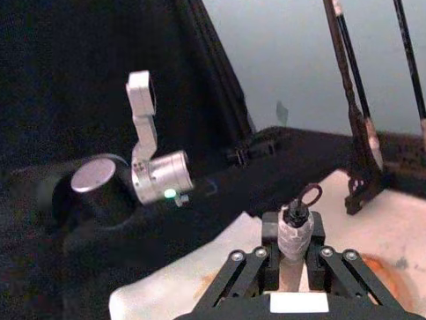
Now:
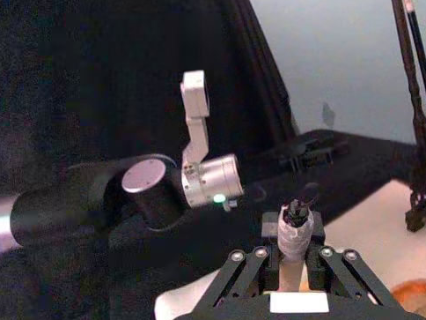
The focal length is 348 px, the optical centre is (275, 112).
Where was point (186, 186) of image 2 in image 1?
[136, 183]
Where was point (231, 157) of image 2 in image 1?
[180, 153]
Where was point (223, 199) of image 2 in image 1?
[173, 194]
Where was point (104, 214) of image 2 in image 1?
[53, 215]
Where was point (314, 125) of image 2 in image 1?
[269, 123]
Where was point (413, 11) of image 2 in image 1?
[341, 15]
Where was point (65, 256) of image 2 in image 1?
[14, 266]
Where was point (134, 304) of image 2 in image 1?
[88, 303]
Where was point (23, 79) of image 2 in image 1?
out of view
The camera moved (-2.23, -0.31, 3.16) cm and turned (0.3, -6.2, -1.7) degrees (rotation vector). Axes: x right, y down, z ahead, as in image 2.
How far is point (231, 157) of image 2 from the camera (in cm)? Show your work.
Same point in image 1: (180, 153)
Lens distortion: small
Without the rotation = (180, 153) rotated by (-0.3, 6.2, 1.7) degrees = (218, 152)
Disparity in x = 218 - 231 = -13 px
Pixels from centre = 218 - 275 = -57 px
Depth = (focal length × move right - pixels from centre × move ahead) / disparity = (348 × (-2.23) - (-57) × 3.16) / (-13) = (-776.04 - (-180.12)) / (-13) = -595.92 / (-13) = 45.8 cm
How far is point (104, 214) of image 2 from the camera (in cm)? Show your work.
Same point in image 1: (53, 215)
Lens distortion: small
Without the rotation = (53, 215) rotated by (-0.3, 6.2, 1.7) degrees = (100, 205)
Disparity in y = 205 - 214 = -9 px, too small to triangulate
Depth by eye ≈ 44.4 cm
